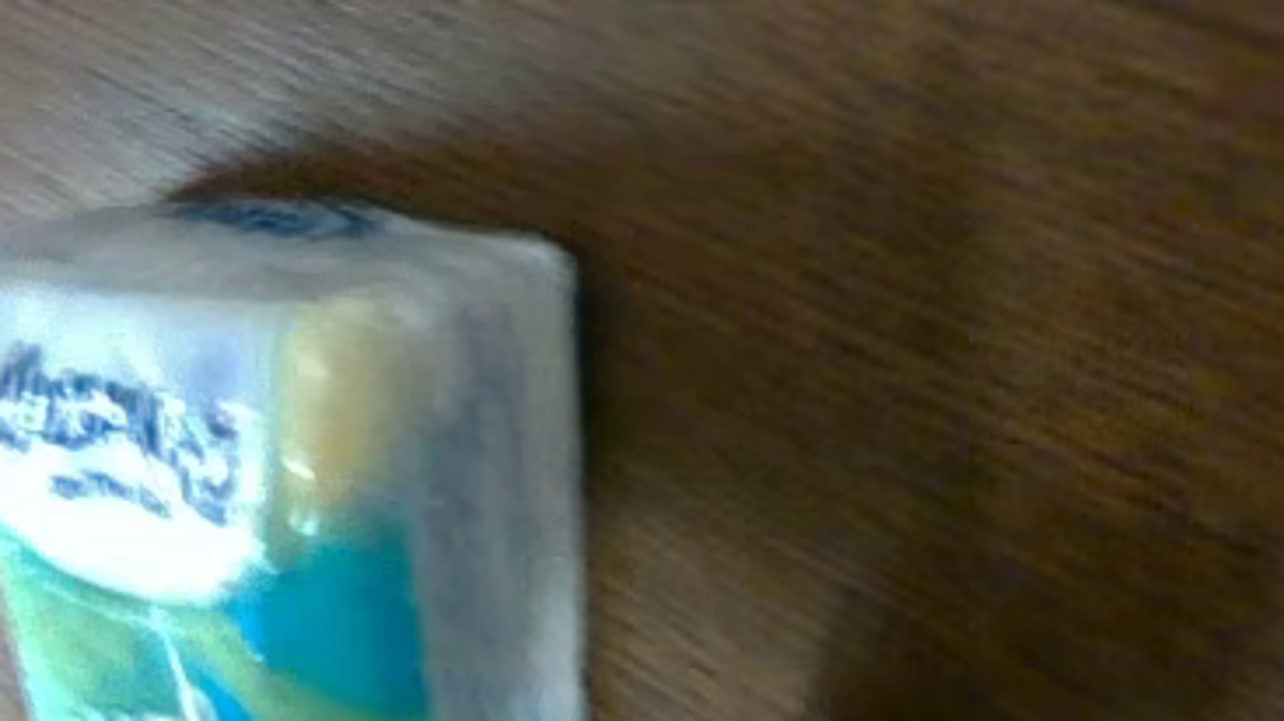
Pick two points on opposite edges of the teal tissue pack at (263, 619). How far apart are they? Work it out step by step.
Actual size ~ 4.8 cm
Edges: (11, 628), (581, 609)
Size in the image = sqrt((581 - 11)**2 + (628 - 609)**2) = 570 px
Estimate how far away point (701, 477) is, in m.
0.091
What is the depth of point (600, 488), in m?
0.097
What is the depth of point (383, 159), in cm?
9.8
